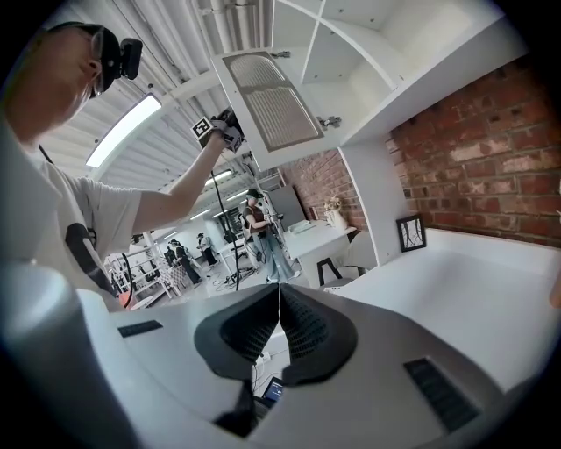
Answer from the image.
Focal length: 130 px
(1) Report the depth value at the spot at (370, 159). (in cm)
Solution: Depth: 42.5 cm.
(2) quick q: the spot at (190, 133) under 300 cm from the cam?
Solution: Yes
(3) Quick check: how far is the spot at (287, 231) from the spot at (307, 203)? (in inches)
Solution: Estimated: 23.6 in.
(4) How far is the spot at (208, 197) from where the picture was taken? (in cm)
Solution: The camera is 388.3 cm from the spot at (208, 197).
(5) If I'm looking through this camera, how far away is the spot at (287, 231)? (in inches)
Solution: It's about 81.2 in away.
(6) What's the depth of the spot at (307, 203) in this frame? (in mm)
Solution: Looks like 2218 mm.
